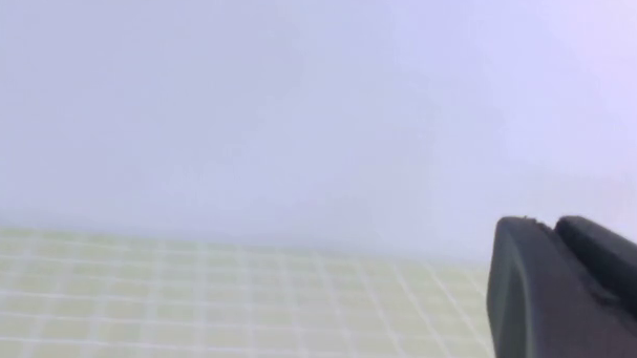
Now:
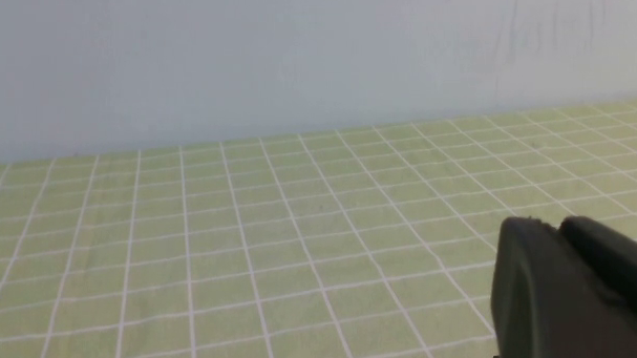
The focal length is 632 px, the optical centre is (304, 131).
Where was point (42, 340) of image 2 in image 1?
out of view
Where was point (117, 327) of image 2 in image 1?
out of view
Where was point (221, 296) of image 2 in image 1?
out of view
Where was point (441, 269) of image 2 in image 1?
out of view
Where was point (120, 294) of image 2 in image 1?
out of view
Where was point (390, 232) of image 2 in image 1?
out of view
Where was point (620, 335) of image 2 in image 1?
on the gripper
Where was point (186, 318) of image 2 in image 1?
out of view
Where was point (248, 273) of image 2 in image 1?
out of view
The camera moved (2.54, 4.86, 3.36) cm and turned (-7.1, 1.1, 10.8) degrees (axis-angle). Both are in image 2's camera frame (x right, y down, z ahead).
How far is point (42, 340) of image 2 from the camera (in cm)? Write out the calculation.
In image 1: out of view, so can't triangulate
Depth ≈ 43.6 cm
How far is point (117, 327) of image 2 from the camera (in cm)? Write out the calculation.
In image 1: out of view, so can't triangulate
Depth ≈ 44.4 cm
